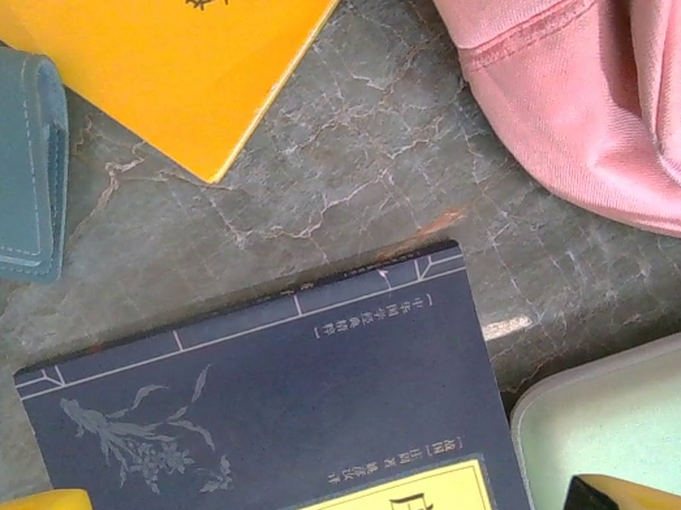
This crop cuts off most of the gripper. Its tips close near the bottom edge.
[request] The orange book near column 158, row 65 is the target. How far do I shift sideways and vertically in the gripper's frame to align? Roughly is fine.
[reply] Left by 6 cm, then up by 7 cm
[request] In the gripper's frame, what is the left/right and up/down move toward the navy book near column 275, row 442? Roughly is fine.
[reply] Left by 2 cm, then down by 7 cm
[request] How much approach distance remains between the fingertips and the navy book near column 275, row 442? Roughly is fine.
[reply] 9 cm
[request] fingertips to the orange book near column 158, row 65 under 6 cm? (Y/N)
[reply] N
